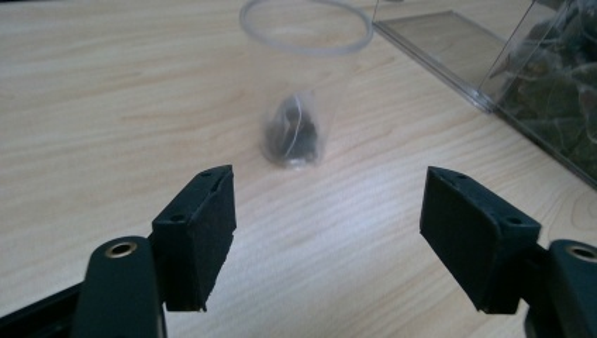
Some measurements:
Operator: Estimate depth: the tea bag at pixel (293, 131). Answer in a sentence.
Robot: The tea bag at pixel (293, 131) lies at roughly 19 cm from the camera.
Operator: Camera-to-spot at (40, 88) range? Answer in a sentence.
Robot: Along the camera's viewing axis, the spot at (40, 88) is 24 cm out.
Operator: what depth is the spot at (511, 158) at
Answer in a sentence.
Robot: The camera sees the spot at (511, 158) at a depth of 25 cm.
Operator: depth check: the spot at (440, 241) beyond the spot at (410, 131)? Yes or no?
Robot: No
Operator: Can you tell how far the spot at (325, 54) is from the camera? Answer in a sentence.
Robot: Seen from the camera, the spot at (325, 54) lies at a depth of 14 cm.
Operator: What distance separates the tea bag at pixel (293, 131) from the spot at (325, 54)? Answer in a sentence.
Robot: The vector from the tea bag at pixel (293, 131) to the spot at (325, 54) has a length of 6 cm.
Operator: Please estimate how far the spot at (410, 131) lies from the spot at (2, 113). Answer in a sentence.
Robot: Between the spot at (410, 131) and the spot at (2, 113), the distance is 31 cm.
